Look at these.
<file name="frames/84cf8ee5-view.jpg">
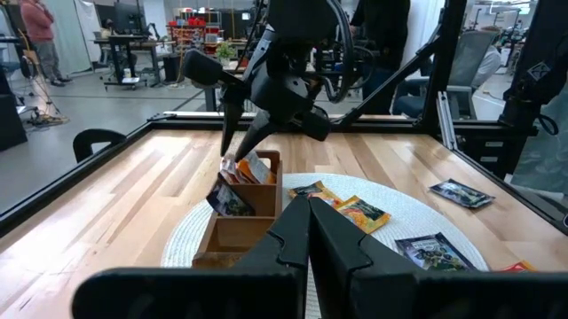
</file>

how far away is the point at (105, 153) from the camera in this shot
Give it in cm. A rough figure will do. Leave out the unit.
57
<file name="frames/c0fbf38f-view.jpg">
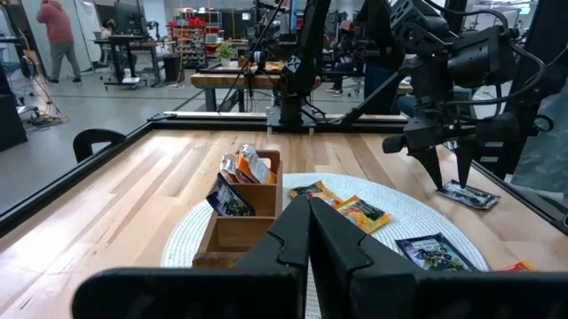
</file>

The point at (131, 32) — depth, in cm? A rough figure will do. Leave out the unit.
401
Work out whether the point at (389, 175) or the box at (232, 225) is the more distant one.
point at (389, 175)
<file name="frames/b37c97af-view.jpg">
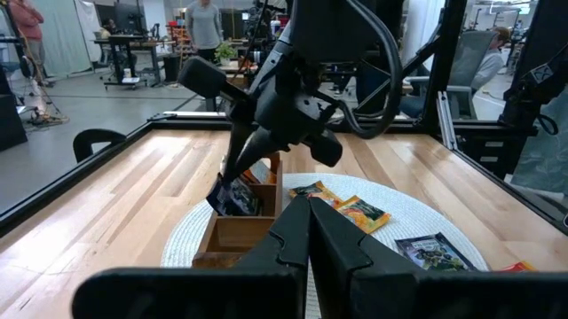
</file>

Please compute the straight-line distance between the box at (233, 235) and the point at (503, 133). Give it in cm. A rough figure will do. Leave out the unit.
73
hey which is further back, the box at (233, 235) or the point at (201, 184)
point at (201, 184)
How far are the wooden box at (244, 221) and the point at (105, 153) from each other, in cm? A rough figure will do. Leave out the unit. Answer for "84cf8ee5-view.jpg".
41
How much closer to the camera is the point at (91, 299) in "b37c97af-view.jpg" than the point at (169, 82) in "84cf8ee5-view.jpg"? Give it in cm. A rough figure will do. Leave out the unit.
425
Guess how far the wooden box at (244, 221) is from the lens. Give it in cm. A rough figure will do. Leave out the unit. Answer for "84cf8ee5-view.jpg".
31
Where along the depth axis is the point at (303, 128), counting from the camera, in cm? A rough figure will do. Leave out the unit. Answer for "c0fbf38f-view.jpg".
73
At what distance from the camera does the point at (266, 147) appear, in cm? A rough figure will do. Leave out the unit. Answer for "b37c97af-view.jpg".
31
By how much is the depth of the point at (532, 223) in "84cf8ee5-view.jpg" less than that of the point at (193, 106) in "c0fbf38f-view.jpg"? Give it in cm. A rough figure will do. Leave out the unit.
289
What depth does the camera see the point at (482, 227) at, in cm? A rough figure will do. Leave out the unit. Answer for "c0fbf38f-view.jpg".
38
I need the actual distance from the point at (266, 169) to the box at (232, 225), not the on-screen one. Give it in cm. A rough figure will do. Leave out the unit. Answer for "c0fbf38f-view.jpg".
12
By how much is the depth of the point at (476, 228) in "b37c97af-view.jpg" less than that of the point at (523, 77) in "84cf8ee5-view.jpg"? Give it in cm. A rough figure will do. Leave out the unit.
30
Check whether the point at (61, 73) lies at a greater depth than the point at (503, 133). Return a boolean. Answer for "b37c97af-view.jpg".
True
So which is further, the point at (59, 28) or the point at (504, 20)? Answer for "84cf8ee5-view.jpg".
point at (59, 28)
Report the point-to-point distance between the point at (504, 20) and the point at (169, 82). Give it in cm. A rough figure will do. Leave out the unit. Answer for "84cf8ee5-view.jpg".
422
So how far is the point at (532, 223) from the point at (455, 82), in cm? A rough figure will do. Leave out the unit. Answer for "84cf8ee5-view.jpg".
137
